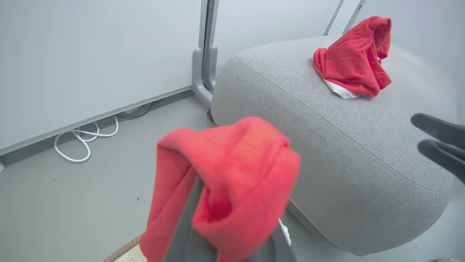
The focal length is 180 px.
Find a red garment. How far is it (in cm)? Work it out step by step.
Position in the image: (346, 63)
Edge pixels: (352, 28), (352, 92)
Size in the image = 92 − 28 = 64 px
Physical size ≈ 12.5 cm
Depth = focal length × physical size ÷ size in the image = 180 × 12.5 ÷ 64 = 35.2 cm
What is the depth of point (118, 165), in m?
0.548
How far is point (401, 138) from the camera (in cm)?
29.9
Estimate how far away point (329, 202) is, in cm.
34.4
